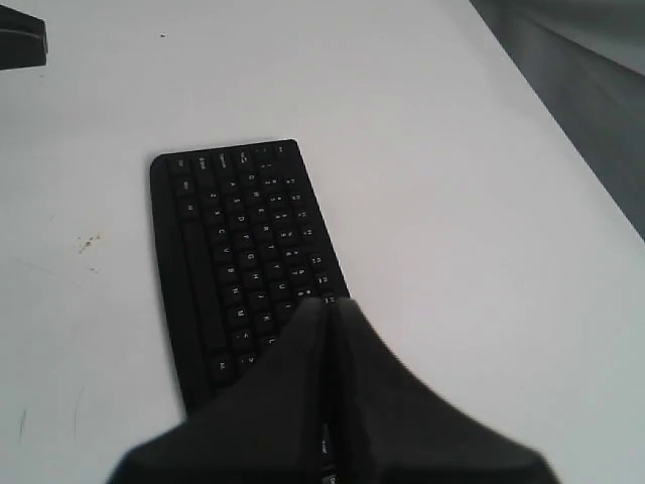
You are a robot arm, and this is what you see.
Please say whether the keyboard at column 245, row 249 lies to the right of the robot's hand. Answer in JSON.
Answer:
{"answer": false}
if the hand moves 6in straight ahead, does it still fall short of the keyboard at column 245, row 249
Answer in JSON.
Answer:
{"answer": true}
